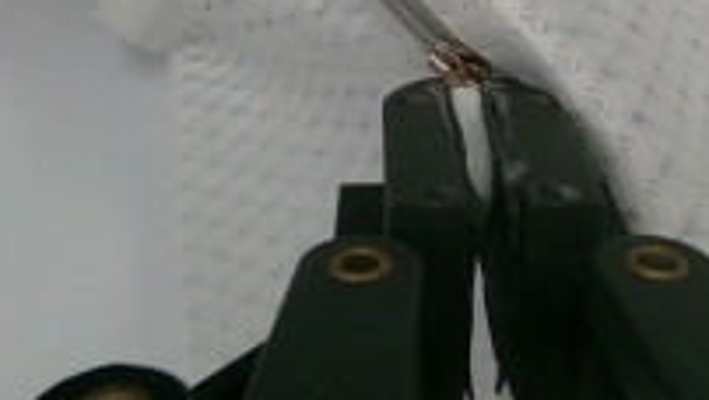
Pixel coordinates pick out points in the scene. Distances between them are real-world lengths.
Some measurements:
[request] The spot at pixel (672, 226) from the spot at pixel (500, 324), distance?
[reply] about 0.031m
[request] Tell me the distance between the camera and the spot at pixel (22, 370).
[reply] about 0.180m
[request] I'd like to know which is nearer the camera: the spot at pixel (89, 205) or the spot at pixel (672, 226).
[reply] the spot at pixel (672, 226)
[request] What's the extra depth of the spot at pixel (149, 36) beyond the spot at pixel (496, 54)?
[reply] about 0.088m
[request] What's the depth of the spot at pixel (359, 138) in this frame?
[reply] about 0.166m
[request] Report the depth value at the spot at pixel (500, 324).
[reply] about 0.085m
